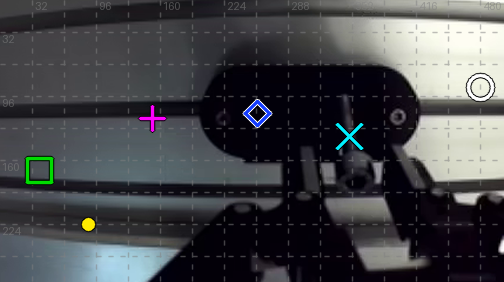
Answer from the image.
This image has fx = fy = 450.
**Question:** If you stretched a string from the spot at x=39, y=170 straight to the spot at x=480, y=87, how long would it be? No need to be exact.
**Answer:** 25 centimetres

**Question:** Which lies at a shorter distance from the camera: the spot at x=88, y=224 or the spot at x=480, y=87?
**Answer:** the spot at x=480, y=87

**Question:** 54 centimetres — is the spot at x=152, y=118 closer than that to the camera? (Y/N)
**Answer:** Y

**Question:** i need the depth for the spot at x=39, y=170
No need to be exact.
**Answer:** 25 centimetres

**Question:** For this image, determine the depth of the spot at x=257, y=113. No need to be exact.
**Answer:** 21 centimetres

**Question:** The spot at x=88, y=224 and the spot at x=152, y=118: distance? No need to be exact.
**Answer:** 9 centimetres

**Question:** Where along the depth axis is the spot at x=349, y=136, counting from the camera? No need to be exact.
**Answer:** 18 centimetres

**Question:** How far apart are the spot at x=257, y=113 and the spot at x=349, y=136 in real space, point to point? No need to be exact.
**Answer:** 4 centimetres

